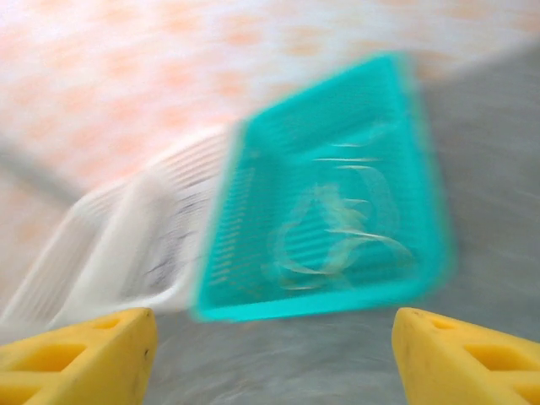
the spot at column 112, row 368 z-depth (mm): 72
the spot at column 375, row 152 z-depth (mm): 485
the spot at column 235, row 232 z-depth (mm): 435
the spot at column 29, row 137 z-depth (mm): 721
the spot at column 451, row 313 z-depth (mm): 309
the spot at column 21, row 312 z-depth (mm): 680
3D distance between the spot at column 112, row 368 and the spot at column 451, row 313 (mm): 321
